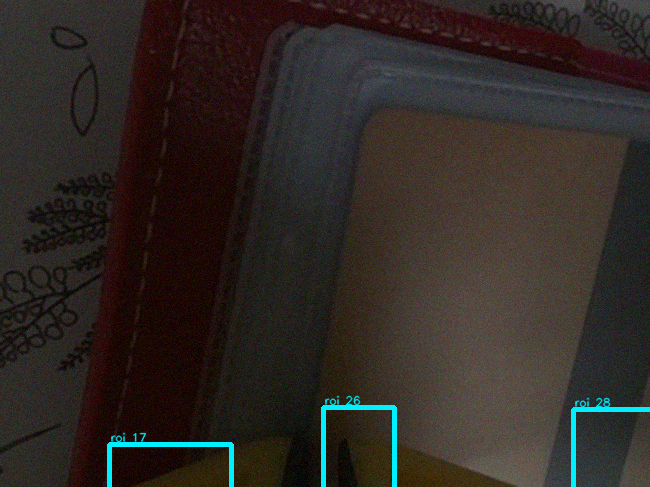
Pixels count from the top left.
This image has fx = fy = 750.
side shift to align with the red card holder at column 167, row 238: left 16 millimetres
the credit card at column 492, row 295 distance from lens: 96 millimetres
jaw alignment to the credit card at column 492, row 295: right 22 millimetres, then up 19 millimetres
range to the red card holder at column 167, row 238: 78 millimetres
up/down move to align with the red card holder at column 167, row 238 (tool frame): up 34 millimetres
